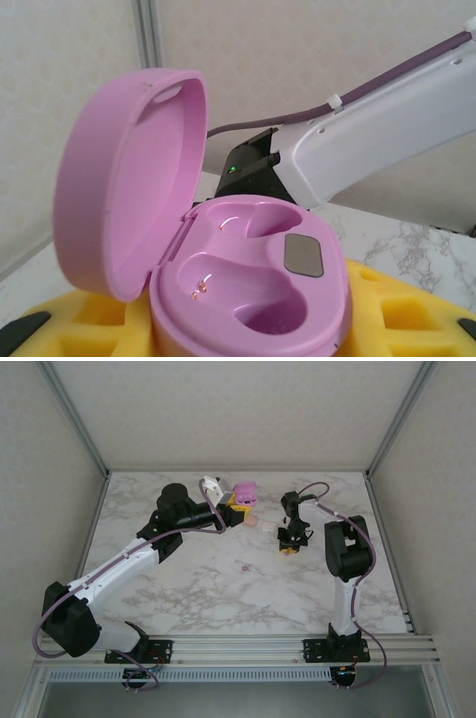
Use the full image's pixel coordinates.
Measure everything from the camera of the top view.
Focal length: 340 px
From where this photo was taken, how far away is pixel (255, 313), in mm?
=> about 65 millimetres
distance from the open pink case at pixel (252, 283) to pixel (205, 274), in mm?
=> about 10 millimetres
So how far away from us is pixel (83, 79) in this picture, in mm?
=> about 613 millimetres
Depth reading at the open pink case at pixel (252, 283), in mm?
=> about 69 millimetres
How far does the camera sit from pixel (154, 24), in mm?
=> about 706 millimetres
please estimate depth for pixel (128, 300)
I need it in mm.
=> about 62 millimetres
